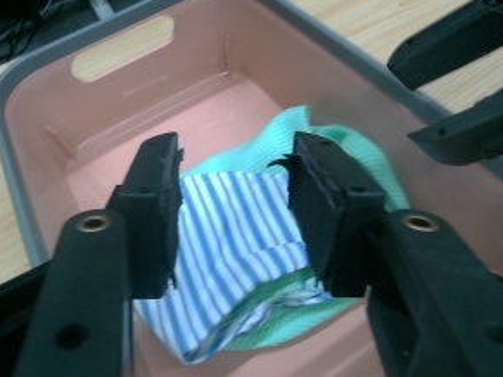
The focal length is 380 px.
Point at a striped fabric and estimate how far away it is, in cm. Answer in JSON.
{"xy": [241, 242], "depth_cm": 21.6}
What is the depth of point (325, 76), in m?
0.232
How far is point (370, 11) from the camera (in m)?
0.360
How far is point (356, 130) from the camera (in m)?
0.228
